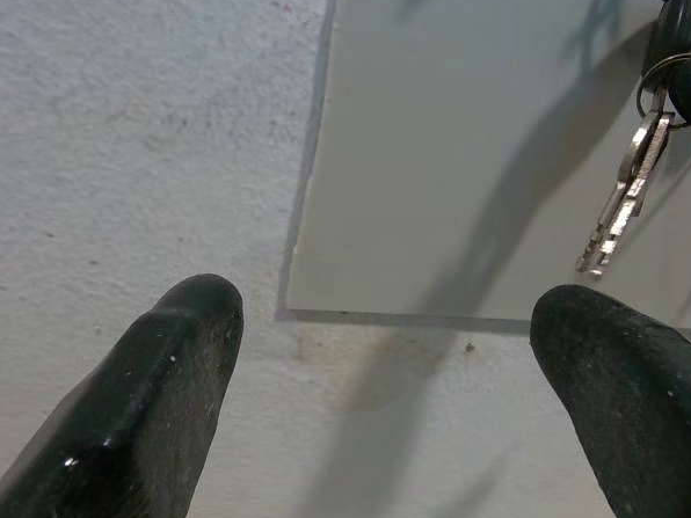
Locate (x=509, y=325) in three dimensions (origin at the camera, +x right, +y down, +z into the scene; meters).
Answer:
(0.079, 0.032, 0.224)

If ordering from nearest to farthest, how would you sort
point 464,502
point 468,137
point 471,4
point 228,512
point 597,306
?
point 597,306 → point 471,4 → point 468,137 → point 228,512 → point 464,502

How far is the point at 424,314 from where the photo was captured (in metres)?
0.21

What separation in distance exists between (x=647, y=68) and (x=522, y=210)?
65mm

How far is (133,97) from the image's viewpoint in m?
0.15

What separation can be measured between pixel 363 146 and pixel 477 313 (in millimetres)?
97

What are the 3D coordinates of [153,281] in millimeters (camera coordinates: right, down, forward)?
(-74, 9, 182)

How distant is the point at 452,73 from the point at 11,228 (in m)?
0.16

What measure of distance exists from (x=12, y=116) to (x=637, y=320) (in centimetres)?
17.7

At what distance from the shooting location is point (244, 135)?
164mm

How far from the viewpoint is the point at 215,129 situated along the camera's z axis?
161 mm

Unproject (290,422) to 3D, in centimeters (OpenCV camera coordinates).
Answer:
(-2.7, 7.9, 22.7)

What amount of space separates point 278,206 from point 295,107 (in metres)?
0.04

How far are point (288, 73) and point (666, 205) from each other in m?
0.17

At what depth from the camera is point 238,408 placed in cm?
21.7

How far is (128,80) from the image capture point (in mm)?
150

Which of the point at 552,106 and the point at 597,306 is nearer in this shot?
the point at 597,306

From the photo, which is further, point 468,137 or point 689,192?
point 689,192

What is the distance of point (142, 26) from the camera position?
5.68 inches

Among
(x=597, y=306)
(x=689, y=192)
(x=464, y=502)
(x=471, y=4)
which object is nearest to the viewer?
(x=597, y=306)

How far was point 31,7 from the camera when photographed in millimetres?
137

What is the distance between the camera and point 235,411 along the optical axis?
218 millimetres
